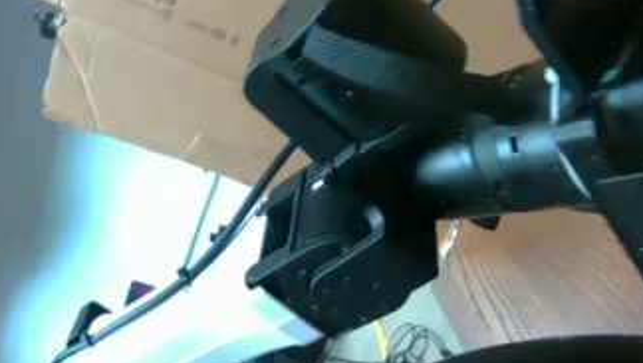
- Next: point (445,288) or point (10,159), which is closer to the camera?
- point (445,288)
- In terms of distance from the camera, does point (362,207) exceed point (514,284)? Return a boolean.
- false
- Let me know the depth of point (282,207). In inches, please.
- 13 inches
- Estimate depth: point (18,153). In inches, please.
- 158 inches
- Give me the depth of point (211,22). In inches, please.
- 37 inches
